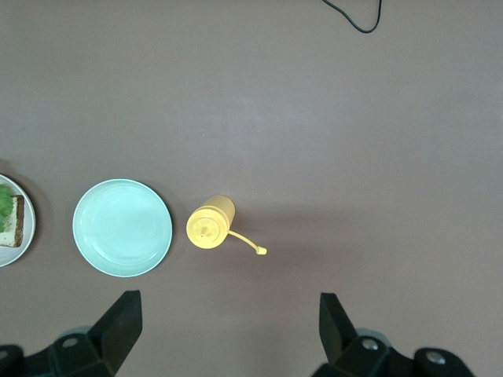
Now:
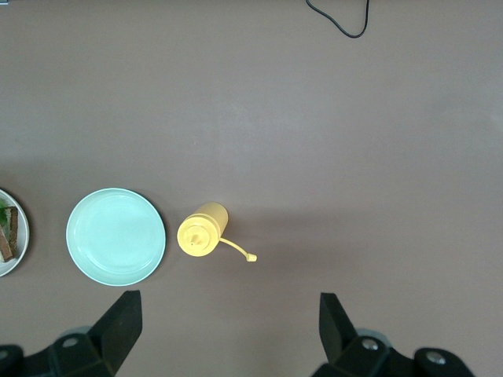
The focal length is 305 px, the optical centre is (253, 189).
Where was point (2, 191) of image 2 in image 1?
[9, 179]
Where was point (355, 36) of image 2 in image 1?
[367, 31]
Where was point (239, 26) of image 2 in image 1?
[250, 18]
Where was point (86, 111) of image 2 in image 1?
[95, 101]
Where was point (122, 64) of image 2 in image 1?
[132, 54]
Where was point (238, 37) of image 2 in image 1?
[249, 29]
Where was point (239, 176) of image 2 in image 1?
[247, 169]
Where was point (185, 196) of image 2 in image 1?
[192, 189]
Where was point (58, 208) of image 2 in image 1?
[65, 198]
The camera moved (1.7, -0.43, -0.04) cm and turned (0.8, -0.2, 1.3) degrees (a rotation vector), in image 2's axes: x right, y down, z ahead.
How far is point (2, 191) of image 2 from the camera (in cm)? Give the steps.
Match in image 1: (9, 179)
Lens distortion: small
Corrected for the turn = (9, 179) rotated by (-0.8, 0.2, -1.3) degrees = (11, 189)
Shift in x = 11 - 2 = 9 px, too small to triangulate
Estimated depth ≈ 59.8 cm
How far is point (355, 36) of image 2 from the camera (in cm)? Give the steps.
Match in image 1: (367, 31)
Lens distortion: small
Corrected for the turn = (367, 31) rotated by (-0.8, 0.2, -1.3) degrees = (364, 34)
Shift in x = 364 - 355 = 9 px, too small to triangulate
Estimated depth ≈ 58.7 cm
